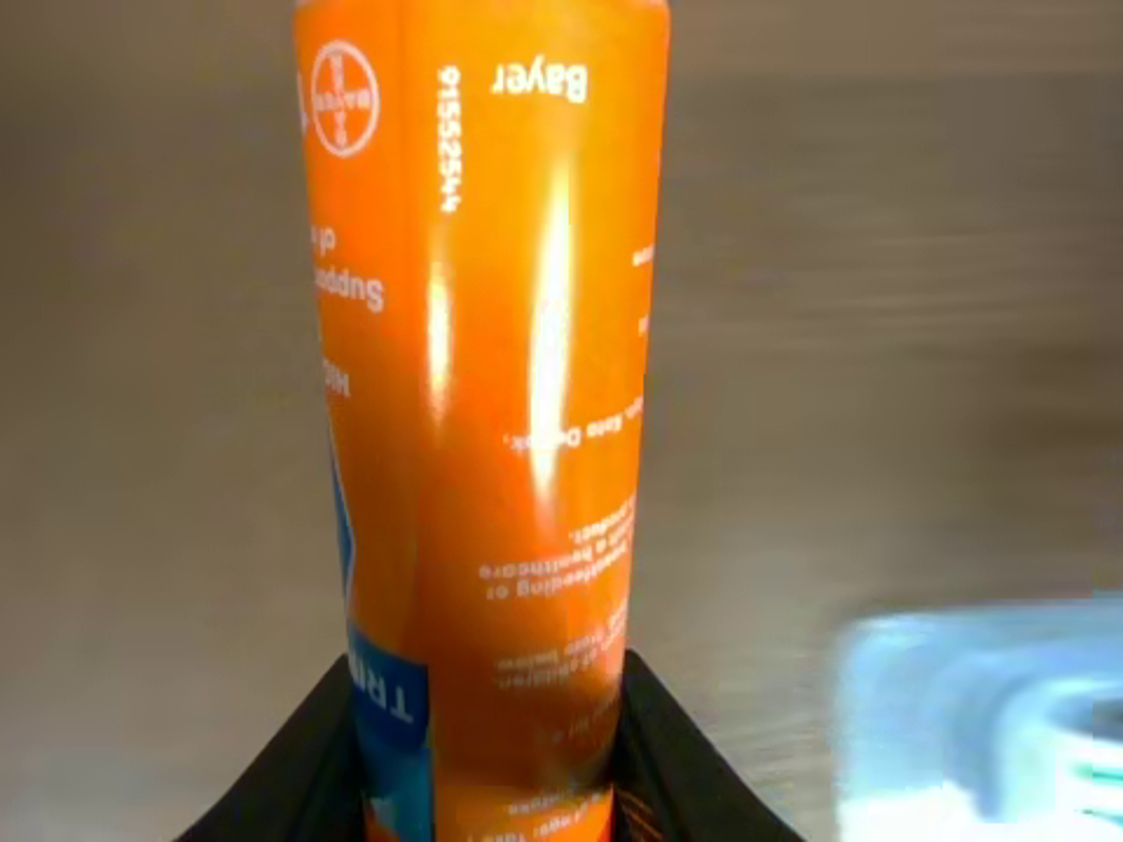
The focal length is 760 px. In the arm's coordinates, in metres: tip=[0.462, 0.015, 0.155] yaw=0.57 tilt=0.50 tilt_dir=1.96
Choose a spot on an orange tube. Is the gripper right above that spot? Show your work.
Orange tube: at (485, 101)
Going straight down, the gripper lands at: (488, 691)
Gap right in the image ≈ -0.005 m
Gap up in the image ≈ 0.054 m
Image right, in the arm's axes = (cos(yaw), sin(yaw)) = (cos(0.57), sin(0.57)) = (0.842, 0.540)
Image up, in the arm's axes = (-sin(yaw), cos(yaw)) = (-0.540, 0.842)
Move = gap right × image right + gap up × image up = -0.005 × (0.842, 0.540) + 0.054 × (-0.540, 0.842) = (-0.033, 0.043) m
Goal = tip + move = (0.462, 0.015) + (-0.033, 0.043) = (0.429, 0.058) m
Distance to move = √((-0.033)² + 0.043²) = 0.054 m
Lined up (within 0.02 m)? 0.054 ≥ 0.02, so no
